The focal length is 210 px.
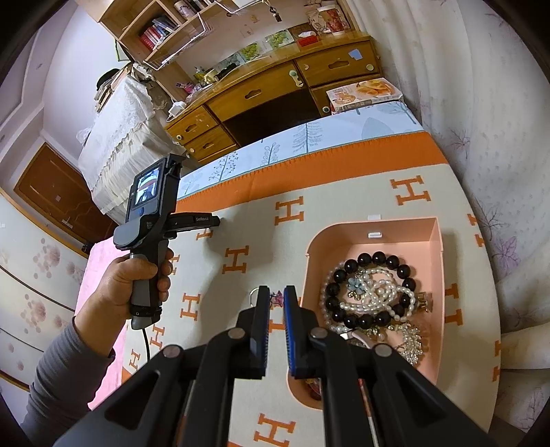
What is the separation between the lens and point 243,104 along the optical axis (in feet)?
2.872

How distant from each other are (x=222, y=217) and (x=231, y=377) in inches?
13.36

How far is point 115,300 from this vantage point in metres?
0.187

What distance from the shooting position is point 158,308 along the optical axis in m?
0.229

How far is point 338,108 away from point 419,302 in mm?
623

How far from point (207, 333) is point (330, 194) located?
0.268 meters

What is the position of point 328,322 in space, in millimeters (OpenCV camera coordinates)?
(54, 88, 200)

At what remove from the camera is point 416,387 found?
45 millimetres

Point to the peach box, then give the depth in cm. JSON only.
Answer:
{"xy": [406, 227], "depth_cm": 17.8}

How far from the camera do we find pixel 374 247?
218mm

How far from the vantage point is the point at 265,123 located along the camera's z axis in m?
1.231

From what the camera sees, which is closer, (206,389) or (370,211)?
(206,389)

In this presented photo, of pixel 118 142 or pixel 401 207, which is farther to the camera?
pixel 118 142

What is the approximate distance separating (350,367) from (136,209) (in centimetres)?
29.3

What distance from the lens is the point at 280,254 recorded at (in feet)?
0.917

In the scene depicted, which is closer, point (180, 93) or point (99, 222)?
point (180, 93)

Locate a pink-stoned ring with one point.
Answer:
(274, 297)

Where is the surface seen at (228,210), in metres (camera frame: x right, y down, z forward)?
(-0.088, -0.049, 0.380)

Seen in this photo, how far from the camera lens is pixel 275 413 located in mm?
177
